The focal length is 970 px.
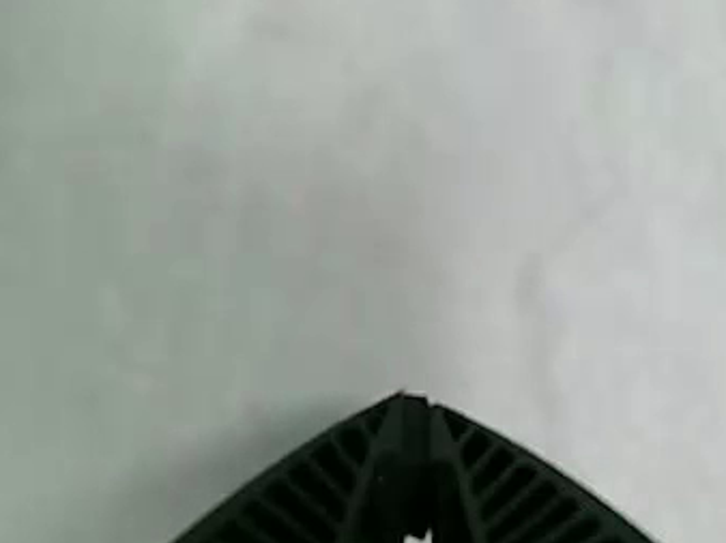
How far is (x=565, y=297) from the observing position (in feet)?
0.425

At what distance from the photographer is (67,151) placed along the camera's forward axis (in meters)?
0.138

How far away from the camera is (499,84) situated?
13.0cm

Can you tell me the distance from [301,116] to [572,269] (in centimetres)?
4.2

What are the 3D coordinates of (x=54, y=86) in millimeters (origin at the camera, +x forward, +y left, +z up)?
(138, 41, 25)

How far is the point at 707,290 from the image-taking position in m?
0.127

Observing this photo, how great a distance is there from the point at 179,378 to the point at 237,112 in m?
0.037

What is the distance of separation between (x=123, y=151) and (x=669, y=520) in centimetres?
9.0

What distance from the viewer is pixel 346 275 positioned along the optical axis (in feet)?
0.439

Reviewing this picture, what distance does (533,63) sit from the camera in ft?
0.425

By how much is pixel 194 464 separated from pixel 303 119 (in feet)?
0.164

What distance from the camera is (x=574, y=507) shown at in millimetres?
103

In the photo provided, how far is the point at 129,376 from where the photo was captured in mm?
138

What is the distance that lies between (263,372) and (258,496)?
0.031 m

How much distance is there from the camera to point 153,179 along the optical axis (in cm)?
13.7

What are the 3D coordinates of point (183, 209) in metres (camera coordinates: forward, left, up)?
(0.137, 0.024, 0.008)

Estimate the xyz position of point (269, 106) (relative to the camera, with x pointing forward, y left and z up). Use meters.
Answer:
(0.135, 0.013, 0.022)

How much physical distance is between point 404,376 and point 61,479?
0.050 metres
